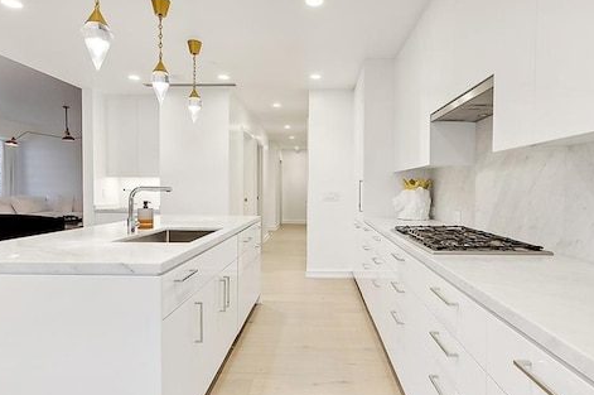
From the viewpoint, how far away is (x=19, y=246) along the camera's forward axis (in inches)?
69.0

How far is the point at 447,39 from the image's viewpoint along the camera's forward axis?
226 cm

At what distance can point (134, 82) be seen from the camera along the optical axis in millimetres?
4995

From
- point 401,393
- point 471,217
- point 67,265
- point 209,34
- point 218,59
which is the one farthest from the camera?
point 218,59

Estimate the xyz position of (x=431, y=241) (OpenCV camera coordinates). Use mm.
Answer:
(654, 214, 1776)

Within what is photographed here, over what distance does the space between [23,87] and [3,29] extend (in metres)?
3.02

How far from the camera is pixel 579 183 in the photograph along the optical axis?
4.95 feet

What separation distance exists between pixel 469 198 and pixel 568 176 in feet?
3.56

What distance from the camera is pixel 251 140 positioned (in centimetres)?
697

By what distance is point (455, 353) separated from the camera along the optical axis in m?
1.23

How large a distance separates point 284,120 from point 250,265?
4.69 m

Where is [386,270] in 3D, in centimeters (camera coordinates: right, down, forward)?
(60, 49, 245)

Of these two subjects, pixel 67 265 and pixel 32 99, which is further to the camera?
pixel 32 99

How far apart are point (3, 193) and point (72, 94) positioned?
5.23 m

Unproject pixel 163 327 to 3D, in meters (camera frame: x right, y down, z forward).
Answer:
(-0.50, 0.49, 1.40)

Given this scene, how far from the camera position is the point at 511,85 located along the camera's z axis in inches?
57.8

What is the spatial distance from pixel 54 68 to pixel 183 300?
4.13 m

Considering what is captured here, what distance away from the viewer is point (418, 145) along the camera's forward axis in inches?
114

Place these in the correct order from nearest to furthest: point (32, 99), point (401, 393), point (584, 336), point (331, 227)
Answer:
point (584, 336)
point (401, 393)
point (331, 227)
point (32, 99)

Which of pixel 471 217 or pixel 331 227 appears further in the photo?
pixel 331 227

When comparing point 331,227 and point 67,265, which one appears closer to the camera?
point 67,265

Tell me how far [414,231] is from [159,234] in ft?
5.93

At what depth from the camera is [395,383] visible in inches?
89.0
